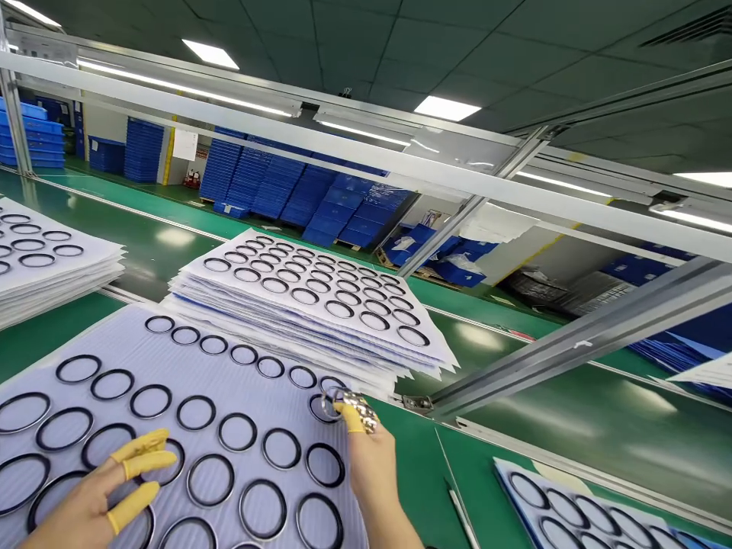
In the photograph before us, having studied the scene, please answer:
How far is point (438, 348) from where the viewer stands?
51.6 centimetres

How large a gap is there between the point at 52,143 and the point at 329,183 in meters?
3.392

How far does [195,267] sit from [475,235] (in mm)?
1014

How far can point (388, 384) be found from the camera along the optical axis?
564 mm

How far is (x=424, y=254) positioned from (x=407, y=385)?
0.821 m

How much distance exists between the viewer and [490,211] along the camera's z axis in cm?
105.0

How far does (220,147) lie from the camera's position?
3087 millimetres

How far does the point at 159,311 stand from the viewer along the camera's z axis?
38.2cm

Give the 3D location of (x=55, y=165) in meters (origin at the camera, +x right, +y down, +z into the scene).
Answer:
(-1.912, -0.973, 0.888)

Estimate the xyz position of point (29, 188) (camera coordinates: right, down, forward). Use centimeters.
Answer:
(-176.2, -65.0, 69.7)

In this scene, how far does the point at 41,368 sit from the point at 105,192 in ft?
5.924

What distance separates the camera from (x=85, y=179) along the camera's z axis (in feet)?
3.587

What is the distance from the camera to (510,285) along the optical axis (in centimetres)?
765.0

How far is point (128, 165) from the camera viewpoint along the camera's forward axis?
11.233 feet

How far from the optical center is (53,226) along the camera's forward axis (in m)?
0.338

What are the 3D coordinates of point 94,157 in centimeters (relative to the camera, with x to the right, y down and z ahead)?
(-504.9, -314.6, 300.4)
